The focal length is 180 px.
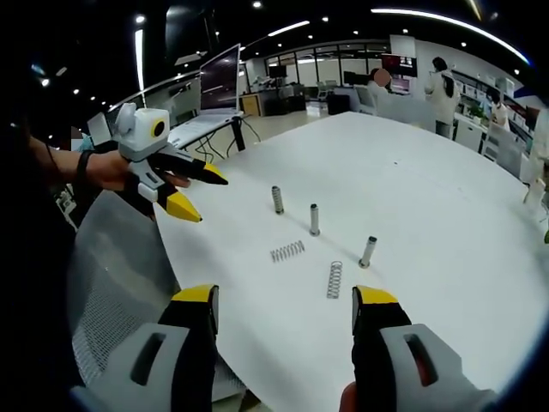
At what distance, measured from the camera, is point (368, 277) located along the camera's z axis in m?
0.222

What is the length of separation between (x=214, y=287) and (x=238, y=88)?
21.94 inches

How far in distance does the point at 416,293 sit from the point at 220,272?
11.70 inches

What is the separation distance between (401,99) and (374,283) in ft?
4.266

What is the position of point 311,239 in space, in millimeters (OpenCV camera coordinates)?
(50, 49, 291)

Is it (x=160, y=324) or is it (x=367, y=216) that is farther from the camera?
(x=367, y=216)

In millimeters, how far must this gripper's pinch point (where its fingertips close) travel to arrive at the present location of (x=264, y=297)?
119

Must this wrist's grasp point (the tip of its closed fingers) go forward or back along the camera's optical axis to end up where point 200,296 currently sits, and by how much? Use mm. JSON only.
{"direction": "back", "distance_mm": 41}

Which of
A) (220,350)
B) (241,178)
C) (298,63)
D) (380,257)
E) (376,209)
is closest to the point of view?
(220,350)

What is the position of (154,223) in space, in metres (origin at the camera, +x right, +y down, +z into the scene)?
(-0.336, 0.037, 0.398)

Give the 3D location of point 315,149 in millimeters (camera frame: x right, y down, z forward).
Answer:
(111, -196, 564)

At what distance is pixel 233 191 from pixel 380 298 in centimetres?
40.7

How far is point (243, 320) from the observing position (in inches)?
7.98

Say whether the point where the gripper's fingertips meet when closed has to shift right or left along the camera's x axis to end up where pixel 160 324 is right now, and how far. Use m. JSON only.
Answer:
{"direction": "left", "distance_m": 0.057}

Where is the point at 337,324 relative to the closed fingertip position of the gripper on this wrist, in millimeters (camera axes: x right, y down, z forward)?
(64, 77, 56)

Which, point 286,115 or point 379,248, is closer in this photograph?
point 379,248

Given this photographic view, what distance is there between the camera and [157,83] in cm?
375.4

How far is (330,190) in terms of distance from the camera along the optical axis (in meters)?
0.385

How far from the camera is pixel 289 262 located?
0.870ft

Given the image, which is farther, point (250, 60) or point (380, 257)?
point (250, 60)

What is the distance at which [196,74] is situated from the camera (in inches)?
169.12

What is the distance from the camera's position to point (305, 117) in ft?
13.256

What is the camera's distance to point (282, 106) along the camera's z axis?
4522 mm

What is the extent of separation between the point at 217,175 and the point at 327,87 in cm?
576.4

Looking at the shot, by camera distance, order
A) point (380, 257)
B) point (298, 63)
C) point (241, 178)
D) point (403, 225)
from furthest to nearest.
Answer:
1. point (298, 63)
2. point (241, 178)
3. point (403, 225)
4. point (380, 257)

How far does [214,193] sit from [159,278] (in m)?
0.254

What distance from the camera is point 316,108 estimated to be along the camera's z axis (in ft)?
14.953
